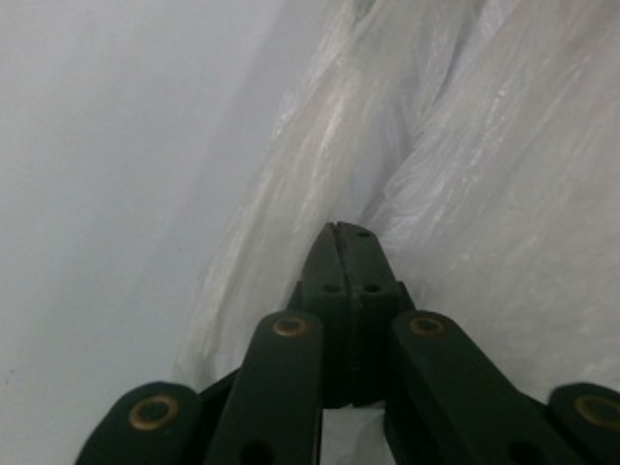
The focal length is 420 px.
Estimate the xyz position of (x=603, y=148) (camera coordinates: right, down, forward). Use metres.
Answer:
(0.075, -0.021, 0.109)

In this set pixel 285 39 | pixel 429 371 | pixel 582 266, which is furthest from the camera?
pixel 285 39

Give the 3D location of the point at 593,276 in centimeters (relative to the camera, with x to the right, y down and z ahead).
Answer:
(6.9, 1.1, 10.5)

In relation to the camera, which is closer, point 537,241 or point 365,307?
point 365,307

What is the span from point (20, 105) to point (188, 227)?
0.243 feet

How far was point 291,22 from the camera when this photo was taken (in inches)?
5.17

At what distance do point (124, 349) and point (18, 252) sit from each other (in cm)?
4.7

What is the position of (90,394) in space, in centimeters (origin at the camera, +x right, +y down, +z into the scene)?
(-6.2, 4.6, 11.5)

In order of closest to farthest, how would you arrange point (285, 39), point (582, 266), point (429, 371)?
1. point (429, 371)
2. point (582, 266)
3. point (285, 39)

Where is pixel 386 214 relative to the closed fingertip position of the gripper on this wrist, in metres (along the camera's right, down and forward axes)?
(0.015, -0.012, 0.005)

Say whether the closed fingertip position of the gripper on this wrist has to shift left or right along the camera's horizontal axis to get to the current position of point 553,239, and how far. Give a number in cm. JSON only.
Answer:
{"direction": "right", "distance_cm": 5.6}

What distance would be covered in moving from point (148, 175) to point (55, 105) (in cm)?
4.2

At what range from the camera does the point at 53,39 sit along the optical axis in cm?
13.8

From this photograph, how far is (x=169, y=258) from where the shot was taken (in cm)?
12.0

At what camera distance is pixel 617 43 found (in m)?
0.111

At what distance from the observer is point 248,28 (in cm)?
13.3

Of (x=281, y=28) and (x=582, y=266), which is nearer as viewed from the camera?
(x=582, y=266)

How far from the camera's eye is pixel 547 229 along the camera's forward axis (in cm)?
10.9

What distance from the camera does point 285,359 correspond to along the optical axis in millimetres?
63

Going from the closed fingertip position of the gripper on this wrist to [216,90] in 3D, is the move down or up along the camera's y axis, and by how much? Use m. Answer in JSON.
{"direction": "up", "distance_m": 0.051}

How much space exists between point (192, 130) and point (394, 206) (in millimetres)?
65

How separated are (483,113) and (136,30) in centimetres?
11.2

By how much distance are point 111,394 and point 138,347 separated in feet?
0.049

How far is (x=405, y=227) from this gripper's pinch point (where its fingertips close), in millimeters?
22

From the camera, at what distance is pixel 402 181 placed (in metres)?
0.118

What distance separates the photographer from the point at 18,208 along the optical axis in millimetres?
127

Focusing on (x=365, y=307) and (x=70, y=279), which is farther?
(x=70, y=279)
